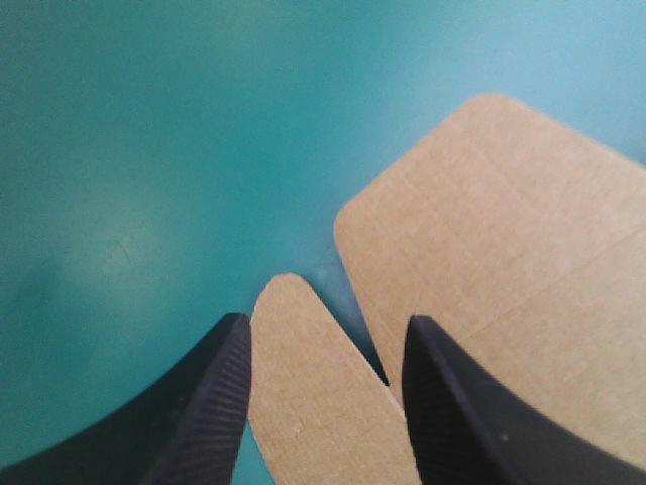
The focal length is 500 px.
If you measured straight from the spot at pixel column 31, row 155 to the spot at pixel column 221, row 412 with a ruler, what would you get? 36.5 cm
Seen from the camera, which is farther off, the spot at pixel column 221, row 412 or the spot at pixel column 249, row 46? The spot at pixel column 249, row 46
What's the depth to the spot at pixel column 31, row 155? 38.5 cm
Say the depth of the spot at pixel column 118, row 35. 39.1 cm
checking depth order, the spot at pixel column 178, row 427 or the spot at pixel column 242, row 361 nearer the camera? The spot at pixel column 178, row 427
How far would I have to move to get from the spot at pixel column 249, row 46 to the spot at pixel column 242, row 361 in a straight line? 30.7 cm
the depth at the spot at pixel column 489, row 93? 33.3 cm
